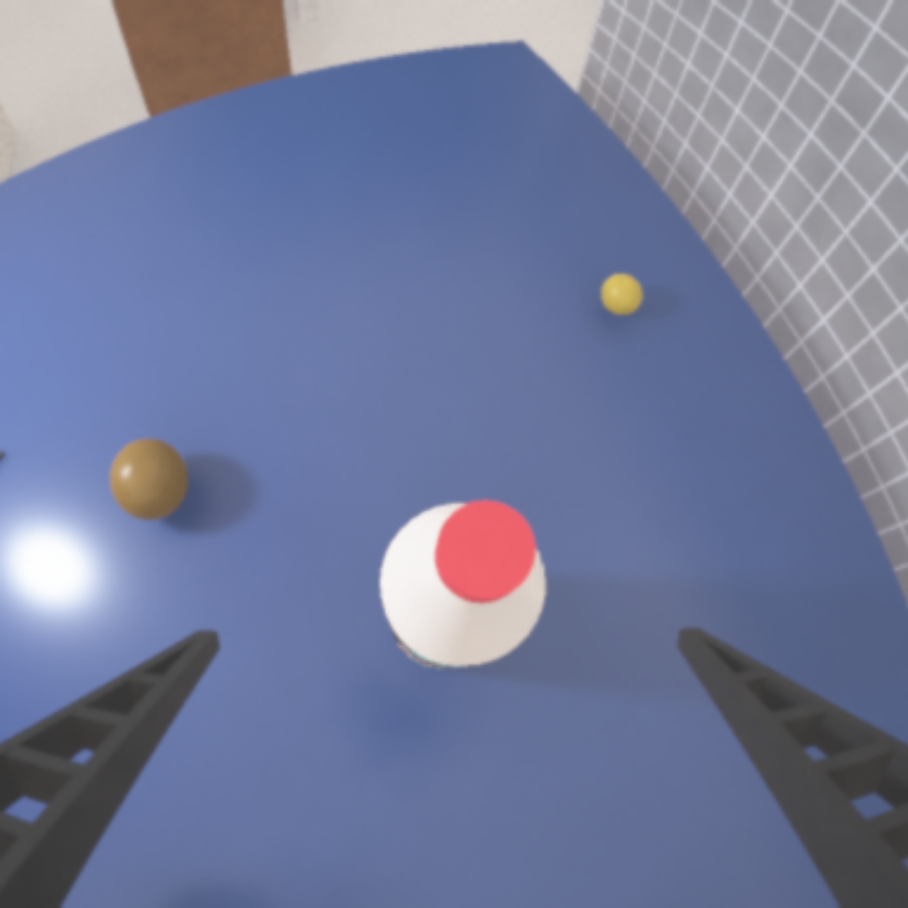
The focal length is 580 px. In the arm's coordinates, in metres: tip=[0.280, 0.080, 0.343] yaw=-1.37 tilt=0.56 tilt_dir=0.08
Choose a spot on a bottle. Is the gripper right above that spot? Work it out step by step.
Bottle: at (474, 568)
Spot straight below the gripper: (417, 664)
Error right in the image ≈ 0.011 m
Error up in the image ≈ 0.026 m
Image right, in the arm's axes = (cos(yaw), sin(yaw)) = (cos(-1.37), sin(-1.37)) = (0.199, -0.980)
Image up, in the arm's axes = (-sin(yaw), cos(yaw)) = (0.980, 0.199)
Move = error right × image right + error up × image up = 0.011 × (0.199, -0.980) + 0.026 × (0.980, 0.199) = (0.028, -0.006) m
New position = tip + move = (0.280, 0.080) + (0.028, -0.006) = (0.308, 0.074) m
Distance to move = √(0.028² + (-0.006)²) = 0.029 m
Lined up (within 0.02 m)? 0.029 ≥ 0.02, so no
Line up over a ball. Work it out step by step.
Ball: at (150, 478)
Spot straight below the gripper: (417, 664)
Error right in the image ≈ -0.177 m
Error up in the image ≈ 0.105 m
Image right, in the arm's axes = (cos(yaw), sin(yaw)) = (cos(-1.37), sin(-1.37)) = (0.199, -0.980)
Image up, in the arm's axes = (-sin(yaw), cos(yaw)) = (0.980, 0.199)
Move = error right × image right + error up × image up = -0.177 × (0.199, -0.980) + 0.105 × (0.980, 0.199) = (0.068, 0.194) m
New position = tip + move = (0.280, 0.080) + (0.068, 0.194) = (0.348, 0.274) m
Distance to move = √(0.068² + 0.194²) = 0.206 m
Lined up before moving (within 0.02 m)? 0.206 ≥ 0.02, so no
